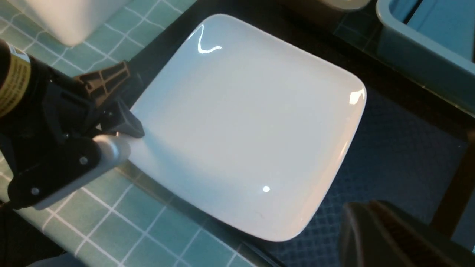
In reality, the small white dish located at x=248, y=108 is 24.8 cm wide.
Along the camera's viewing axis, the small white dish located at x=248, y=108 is 41.8 cm out.
